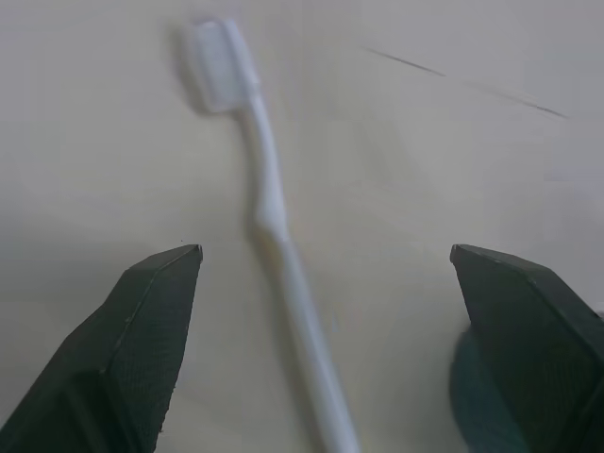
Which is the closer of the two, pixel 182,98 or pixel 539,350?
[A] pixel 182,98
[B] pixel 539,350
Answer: B
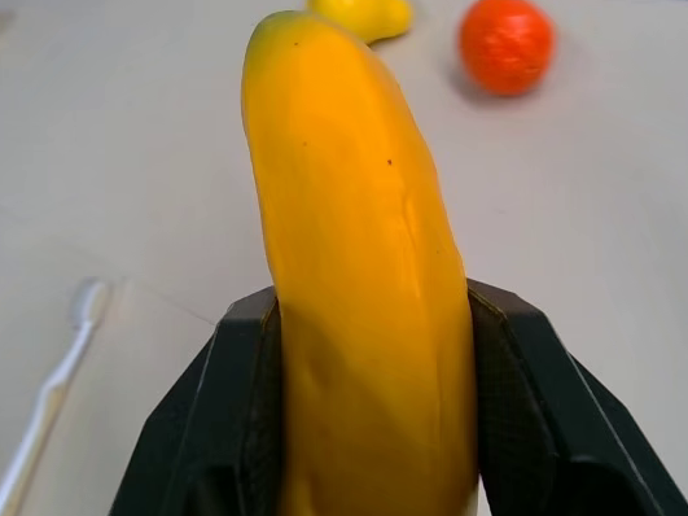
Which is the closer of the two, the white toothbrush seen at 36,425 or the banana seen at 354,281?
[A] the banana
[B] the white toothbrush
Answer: A
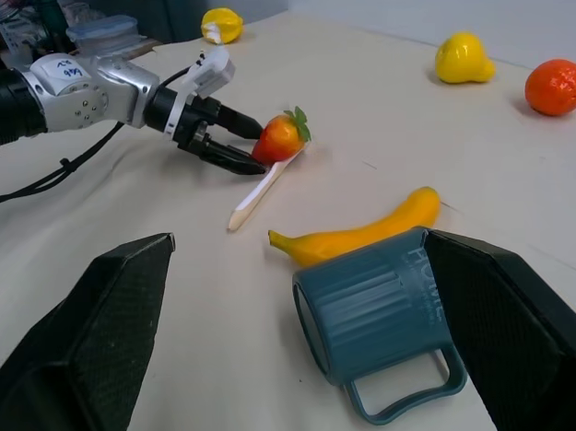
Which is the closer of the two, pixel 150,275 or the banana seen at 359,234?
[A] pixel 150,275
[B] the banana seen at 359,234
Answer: A
